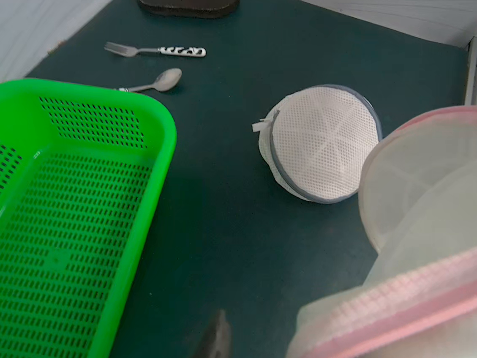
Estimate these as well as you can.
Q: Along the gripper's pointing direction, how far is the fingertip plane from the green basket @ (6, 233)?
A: around 8.9 in
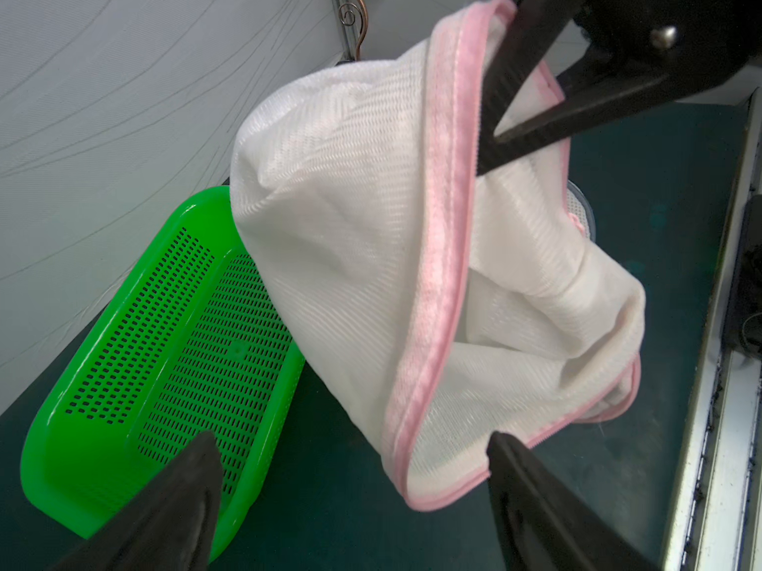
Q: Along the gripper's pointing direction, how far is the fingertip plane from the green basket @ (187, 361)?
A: around 10.9 in
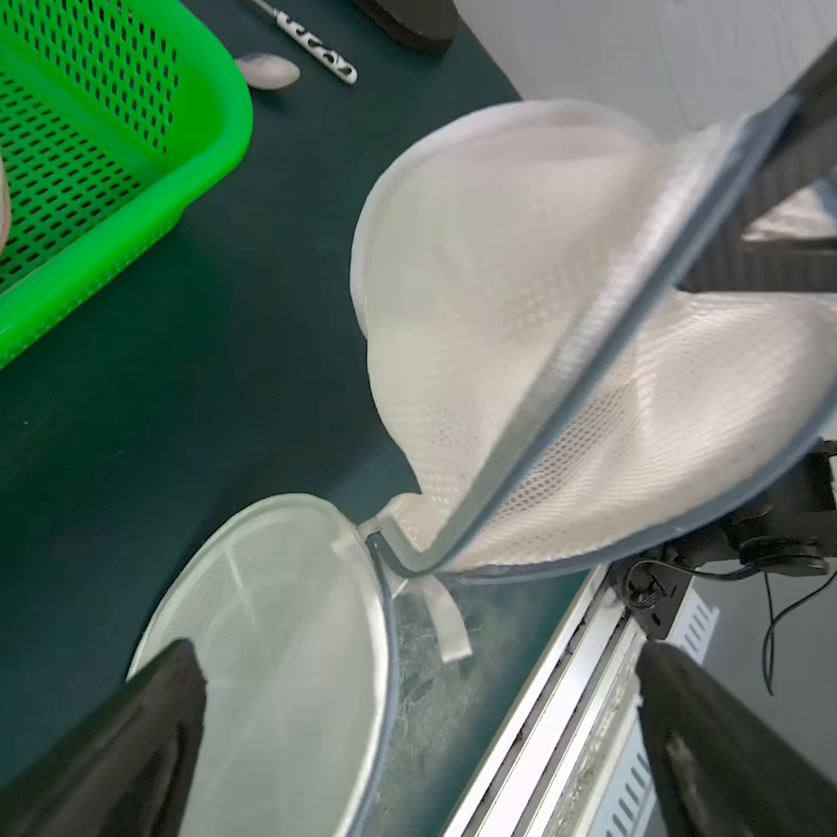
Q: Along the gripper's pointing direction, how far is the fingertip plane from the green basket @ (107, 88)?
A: around 11.5 in
